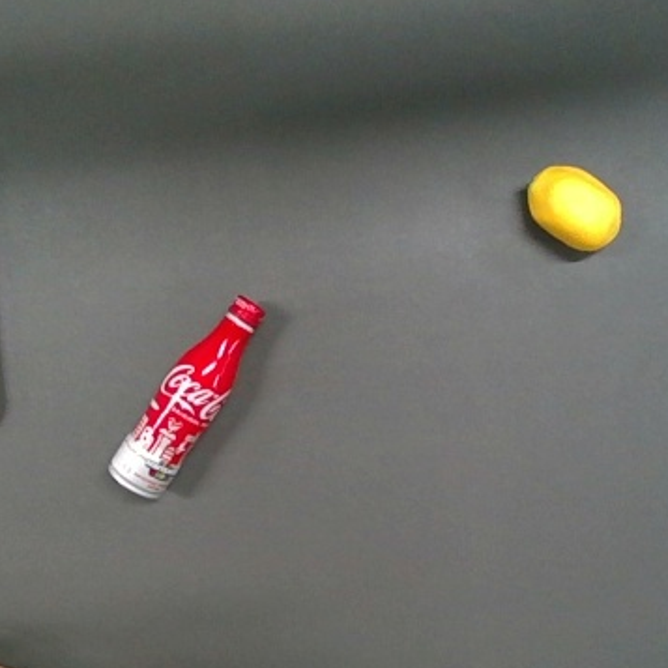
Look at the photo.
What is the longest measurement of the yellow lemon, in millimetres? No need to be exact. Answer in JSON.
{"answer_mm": 83}

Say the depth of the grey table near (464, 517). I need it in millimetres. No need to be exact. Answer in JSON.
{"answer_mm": 655}

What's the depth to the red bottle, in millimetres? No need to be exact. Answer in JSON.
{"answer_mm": 597}

